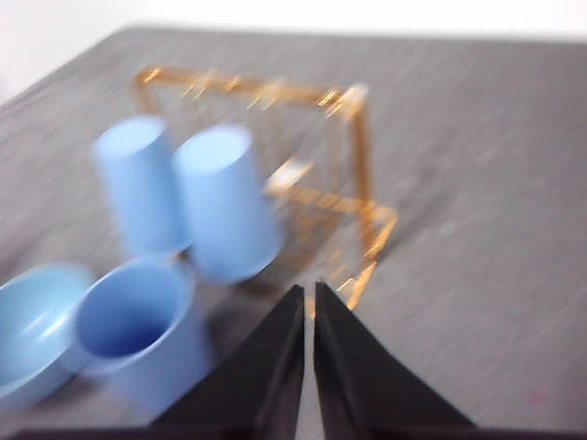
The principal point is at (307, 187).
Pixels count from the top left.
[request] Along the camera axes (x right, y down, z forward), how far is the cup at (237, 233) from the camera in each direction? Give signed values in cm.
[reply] (-5.7, 3.7, 38.3)
